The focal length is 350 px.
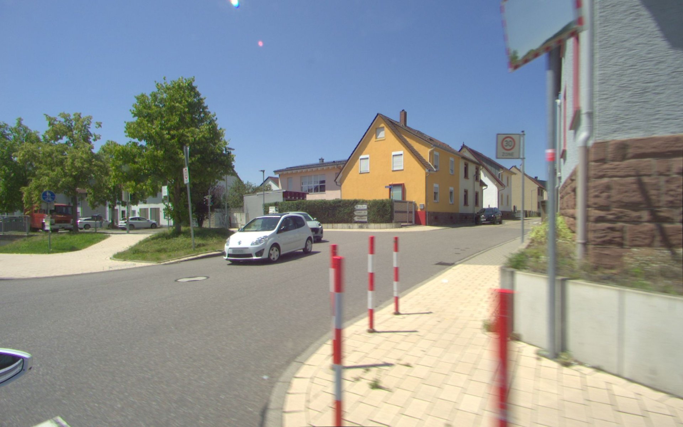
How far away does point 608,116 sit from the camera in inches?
152

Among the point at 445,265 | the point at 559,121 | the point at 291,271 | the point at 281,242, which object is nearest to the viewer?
the point at 559,121

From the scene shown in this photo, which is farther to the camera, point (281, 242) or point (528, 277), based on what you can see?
point (281, 242)

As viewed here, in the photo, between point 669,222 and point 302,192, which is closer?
point 669,222

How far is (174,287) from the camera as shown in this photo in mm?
7371

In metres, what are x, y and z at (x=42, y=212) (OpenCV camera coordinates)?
(-24.31, -0.54, 28.31)

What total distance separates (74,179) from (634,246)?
3090cm

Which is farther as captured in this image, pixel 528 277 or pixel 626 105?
pixel 626 105

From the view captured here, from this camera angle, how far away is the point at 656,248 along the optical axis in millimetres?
3636

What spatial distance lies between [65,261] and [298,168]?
2864cm

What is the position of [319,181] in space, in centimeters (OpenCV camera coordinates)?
(-253, -427, 4007)

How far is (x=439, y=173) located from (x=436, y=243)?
17.4m

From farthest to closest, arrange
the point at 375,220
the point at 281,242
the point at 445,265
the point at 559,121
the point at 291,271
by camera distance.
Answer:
the point at 375,220, the point at 281,242, the point at 445,265, the point at 291,271, the point at 559,121

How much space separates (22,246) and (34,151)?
7.79 meters

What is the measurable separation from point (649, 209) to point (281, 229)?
9111 mm

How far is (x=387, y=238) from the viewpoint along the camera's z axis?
18715 millimetres

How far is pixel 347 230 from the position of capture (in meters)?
26.2

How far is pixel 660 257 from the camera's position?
348cm

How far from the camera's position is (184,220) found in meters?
18.4

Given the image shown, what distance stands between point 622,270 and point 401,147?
1084 inches

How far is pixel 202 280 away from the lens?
8072 mm

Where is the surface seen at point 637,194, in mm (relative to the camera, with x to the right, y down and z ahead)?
(3139, -257, 3707)

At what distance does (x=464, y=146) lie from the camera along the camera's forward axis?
165 ft
